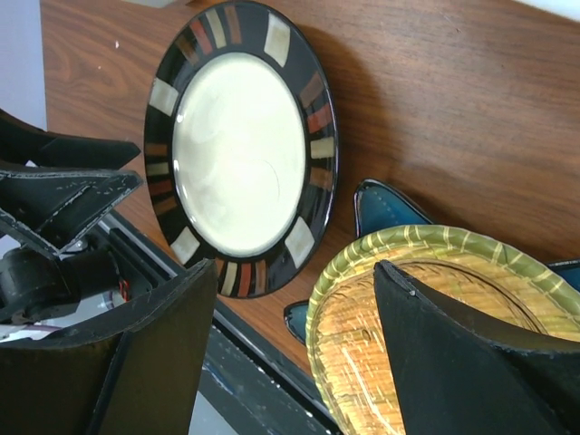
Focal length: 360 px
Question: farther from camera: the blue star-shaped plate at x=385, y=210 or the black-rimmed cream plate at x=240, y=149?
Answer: The black-rimmed cream plate

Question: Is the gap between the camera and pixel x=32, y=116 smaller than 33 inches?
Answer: Yes

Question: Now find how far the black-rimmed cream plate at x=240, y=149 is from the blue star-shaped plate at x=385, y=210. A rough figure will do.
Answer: Approximately 5 inches

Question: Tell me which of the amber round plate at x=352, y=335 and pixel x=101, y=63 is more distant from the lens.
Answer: Pixel x=101, y=63

